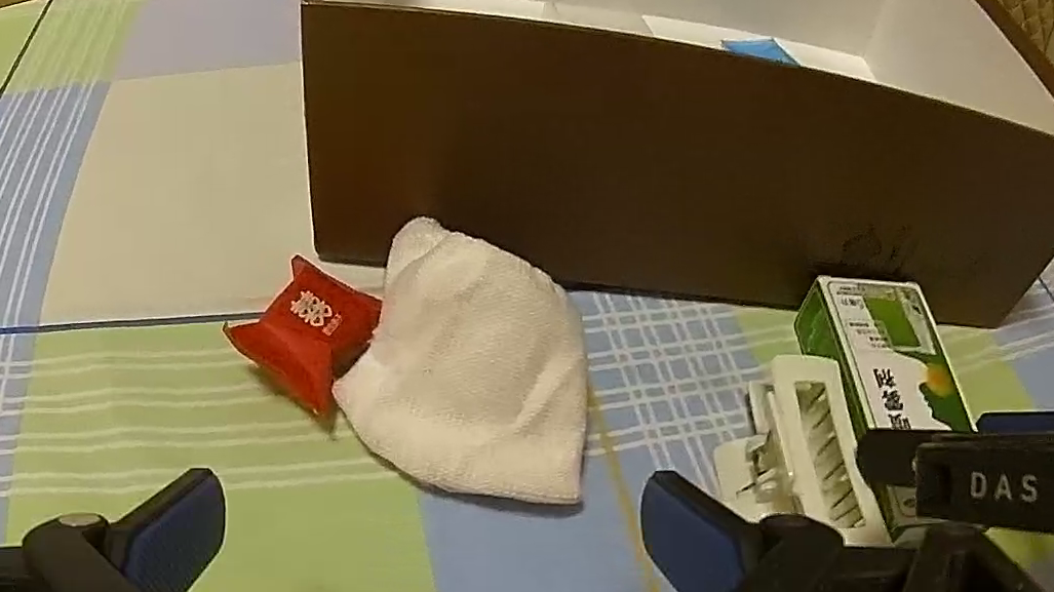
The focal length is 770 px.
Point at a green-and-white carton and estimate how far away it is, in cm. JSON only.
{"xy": [892, 370], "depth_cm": 25.4}
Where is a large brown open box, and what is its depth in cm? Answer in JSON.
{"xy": [660, 176], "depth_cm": 26.2}
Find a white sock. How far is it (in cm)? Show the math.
Location: (476, 381)
Opposite edges: (438, 488), (529, 265)
Apparent size = √((529 - 438)² + (488 - 265)²) = 241 px
Actual size ≈ 7.7 cm
Depth = focal length · actual size / apparent size = 770 · 7.7 / 241 = 24.6 cm
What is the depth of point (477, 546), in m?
0.24
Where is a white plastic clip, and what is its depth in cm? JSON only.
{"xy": [793, 452], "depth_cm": 23.3}
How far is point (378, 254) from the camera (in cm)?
30.7
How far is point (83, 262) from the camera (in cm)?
30.6
